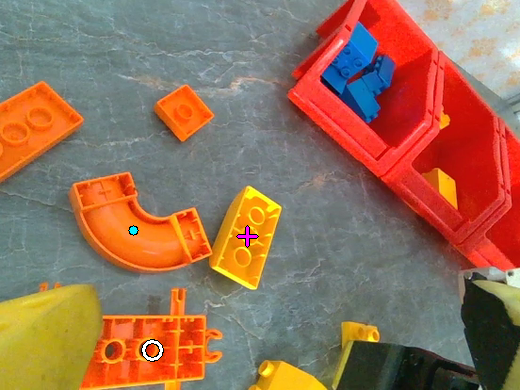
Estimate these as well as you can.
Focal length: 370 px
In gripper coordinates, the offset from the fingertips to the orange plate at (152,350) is 6.4cm to the left, 9.5cm down and 5.7cm forward.
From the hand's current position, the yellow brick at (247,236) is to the left.
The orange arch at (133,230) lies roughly 14.7cm from the fingertips.
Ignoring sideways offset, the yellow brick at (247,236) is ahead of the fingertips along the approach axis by 13.7cm.
